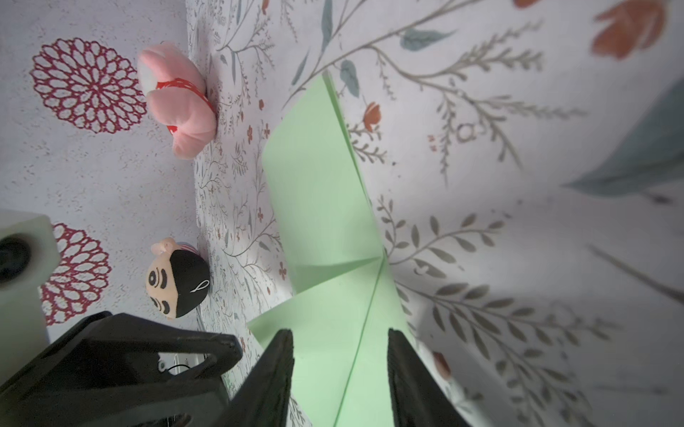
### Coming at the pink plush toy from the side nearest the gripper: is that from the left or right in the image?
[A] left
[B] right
B

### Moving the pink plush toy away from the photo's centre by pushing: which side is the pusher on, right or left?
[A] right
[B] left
A

